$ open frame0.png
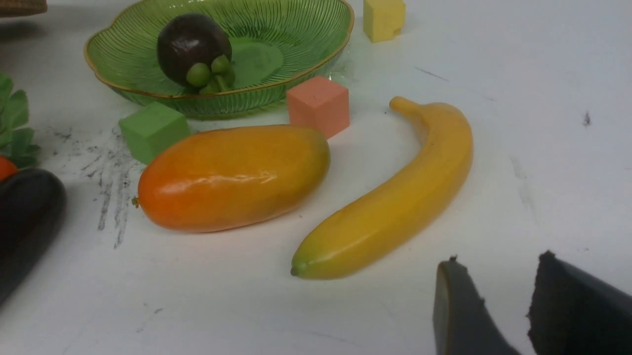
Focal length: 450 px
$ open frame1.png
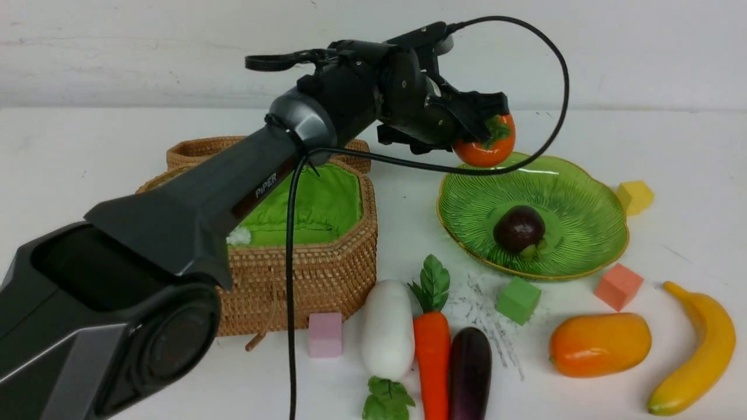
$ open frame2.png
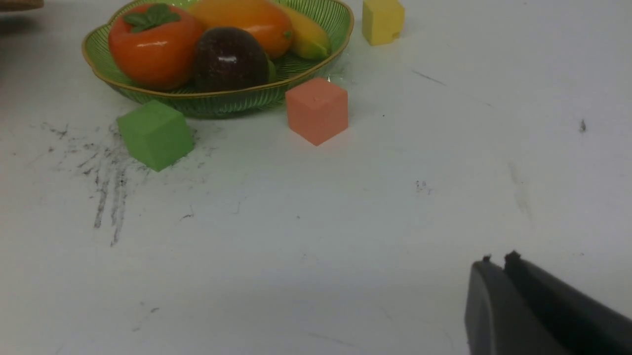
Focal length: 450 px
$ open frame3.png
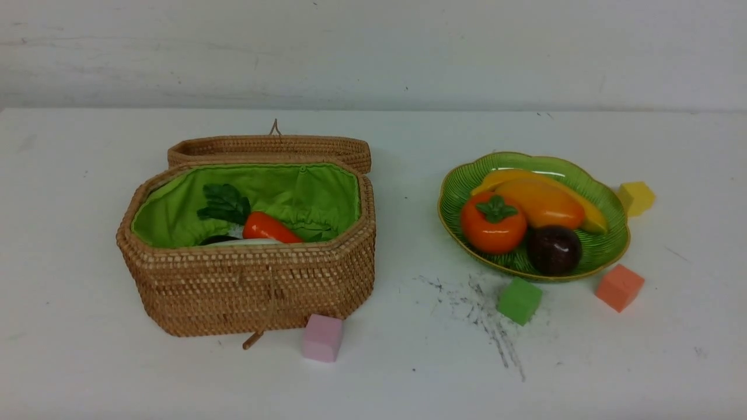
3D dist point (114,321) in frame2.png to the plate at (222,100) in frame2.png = 18cm
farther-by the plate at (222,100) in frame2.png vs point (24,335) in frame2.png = 11cm
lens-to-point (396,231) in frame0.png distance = 25cm
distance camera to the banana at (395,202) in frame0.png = 26cm
